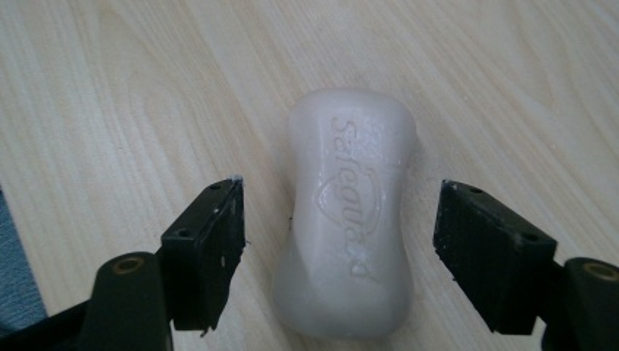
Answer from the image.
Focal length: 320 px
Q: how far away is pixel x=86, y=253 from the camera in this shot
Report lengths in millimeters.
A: Maybe 130 millimeters.
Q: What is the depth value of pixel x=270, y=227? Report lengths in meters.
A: Pixel x=270, y=227 sits about 0.135 meters away.
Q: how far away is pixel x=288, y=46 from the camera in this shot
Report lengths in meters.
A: Somewhere near 0.152 meters.
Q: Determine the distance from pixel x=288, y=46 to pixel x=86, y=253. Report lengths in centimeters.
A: They're about 12.7 centimeters apart.
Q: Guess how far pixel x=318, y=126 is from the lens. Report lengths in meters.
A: It's about 0.116 meters away.
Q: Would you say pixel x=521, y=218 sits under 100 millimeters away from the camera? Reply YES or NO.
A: YES.
